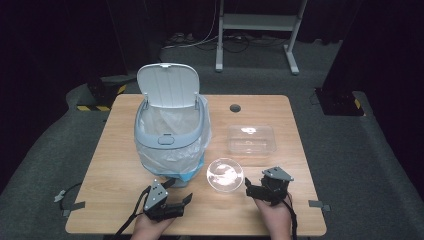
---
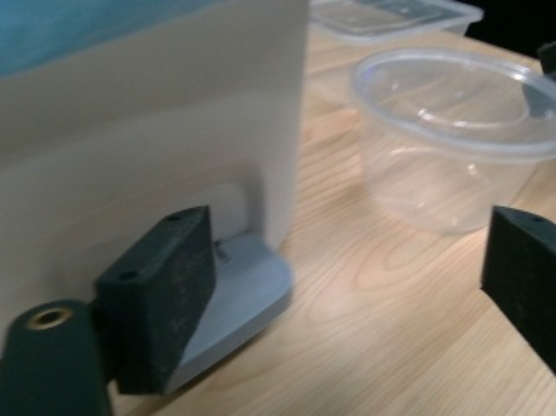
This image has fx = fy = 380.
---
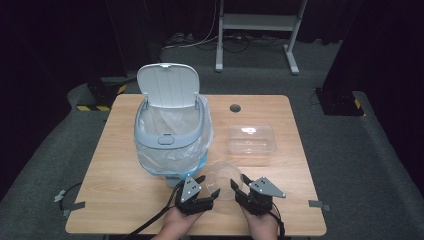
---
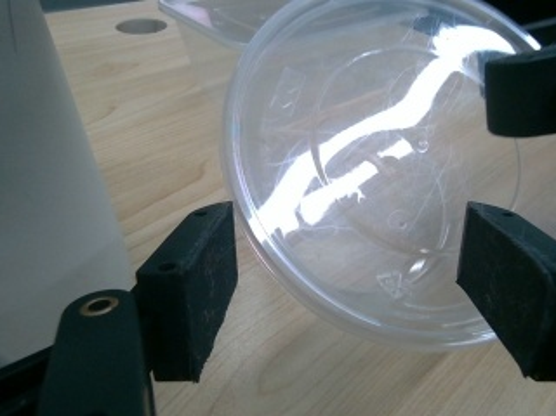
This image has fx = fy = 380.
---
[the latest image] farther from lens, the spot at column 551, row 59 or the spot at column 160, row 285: the spot at column 551, row 59
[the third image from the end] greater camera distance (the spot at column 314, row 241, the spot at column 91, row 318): the spot at column 314, row 241
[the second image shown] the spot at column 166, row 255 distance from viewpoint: 7.7 centimeters
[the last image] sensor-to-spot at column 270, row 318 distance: 15.4 centimeters
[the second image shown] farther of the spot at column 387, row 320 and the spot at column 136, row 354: the spot at column 387, row 320
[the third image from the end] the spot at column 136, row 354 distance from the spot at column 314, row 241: 14.1 centimeters
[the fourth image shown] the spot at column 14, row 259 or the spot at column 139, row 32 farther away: the spot at column 139, row 32
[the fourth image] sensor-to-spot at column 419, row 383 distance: 13.2 centimeters
